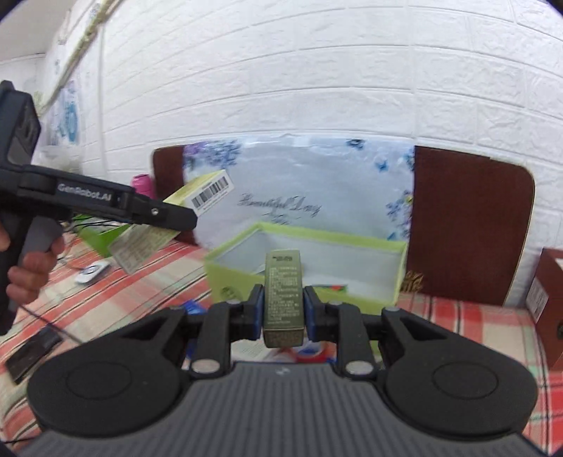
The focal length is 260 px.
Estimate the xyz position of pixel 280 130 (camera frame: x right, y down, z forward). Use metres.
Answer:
(-0.002, -0.178, 0.458)

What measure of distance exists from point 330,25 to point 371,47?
8.4cm

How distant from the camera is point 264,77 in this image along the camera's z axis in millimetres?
435

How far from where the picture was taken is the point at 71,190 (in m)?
0.12

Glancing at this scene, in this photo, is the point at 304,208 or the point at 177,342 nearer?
the point at 177,342

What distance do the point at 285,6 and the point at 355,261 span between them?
49.1 cm

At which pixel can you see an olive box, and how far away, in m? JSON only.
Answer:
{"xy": [283, 299], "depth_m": 0.130}

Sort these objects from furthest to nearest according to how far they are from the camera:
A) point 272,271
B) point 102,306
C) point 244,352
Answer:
point 102,306 > point 244,352 > point 272,271

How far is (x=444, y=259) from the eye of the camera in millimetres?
363

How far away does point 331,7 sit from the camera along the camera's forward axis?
0.33 meters

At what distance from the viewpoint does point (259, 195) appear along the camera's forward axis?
0.50 meters

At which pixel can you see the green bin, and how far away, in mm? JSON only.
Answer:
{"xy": [366, 246], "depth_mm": 411}

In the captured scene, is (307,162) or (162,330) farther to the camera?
(307,162)

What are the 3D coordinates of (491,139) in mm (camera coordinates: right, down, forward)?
(319, -135, 287)

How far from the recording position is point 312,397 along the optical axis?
0.05 metres

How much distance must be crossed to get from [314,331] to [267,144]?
411 mm

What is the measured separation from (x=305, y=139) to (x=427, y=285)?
326 mm

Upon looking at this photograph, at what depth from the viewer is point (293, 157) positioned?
1.444 ft

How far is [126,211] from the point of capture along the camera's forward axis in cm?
14.8
